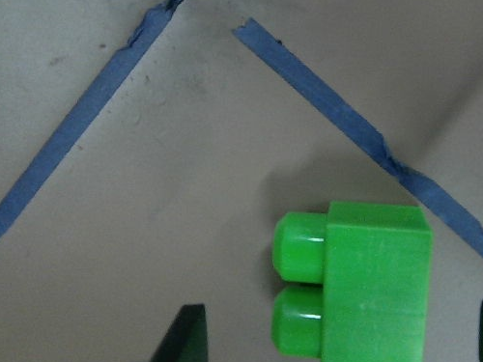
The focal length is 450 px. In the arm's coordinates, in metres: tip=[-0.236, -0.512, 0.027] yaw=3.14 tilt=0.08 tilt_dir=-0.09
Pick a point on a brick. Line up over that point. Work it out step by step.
Brick: pixel (363, 302)
Spot straight below the gripper: (340, 309)
Offset right in the picture: about 0.008 m
Offset up in the picture: about 0.003 m
Picture right, in the arm's axes = (cos(yaw), sin(yaw)) = (cos(3.14), sin(3.14)) = (-1.000, 0.002)
Picture up, in the arm's axes = (-sin(yaw), cos(yaw)) = (-0.002, -1.000)
Move = offset right * picture right + offset up * picture up = 0.008 * (-1.000, 0.002) + 0.003 * (-0.002, -1.000) = (-0.008, -0.003) m
Goal = tip + move = (-0.236, -0.512) + (-0.008, -0.003) = (-0.244, -0.515) m
Length of the move = sqrt((-0.008)^2 + (-0.003)^2) = 0.009 m
Lined up already (within 0.02 m)? 0.009 < 0.02, so yes
